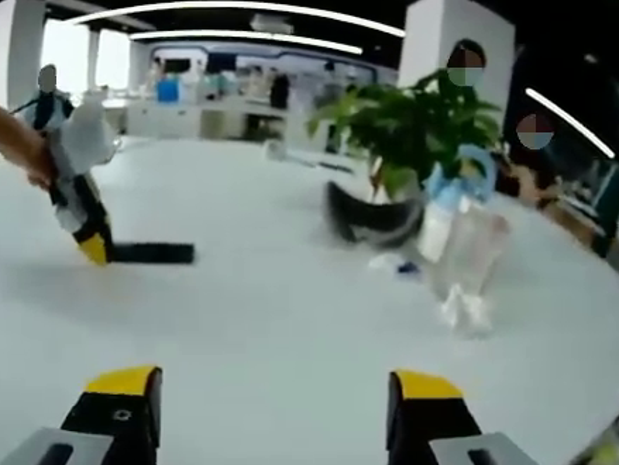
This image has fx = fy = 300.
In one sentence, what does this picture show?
It shows a wide view from a gripper over a white tabletop in a workspace, with various objects on the table and another gripper device being held at the left.
What's the length of the vector from the plant near (418, 126) to the point near (150, 250)? A rough figure will do. Tell me briefly.
About 46 cm.
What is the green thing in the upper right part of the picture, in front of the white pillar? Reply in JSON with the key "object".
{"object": "leafy plant"}
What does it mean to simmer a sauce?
To cook it gently just below boiling.
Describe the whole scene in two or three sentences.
A large white table fills most of the view, with a leafy green plant and several small items on its right side and a hand holding a yellow-tipped gripper device on the left. Two black and yellow gripper jaws reach in from the bottom edge. Behind the table is a bright, busy indoor room with long ceiling lights and a white pillar.
Find which of the point near (150, 250) and the plant near (418, 126) lies farther from the camera. Answer in a sentence.
I think the plant.
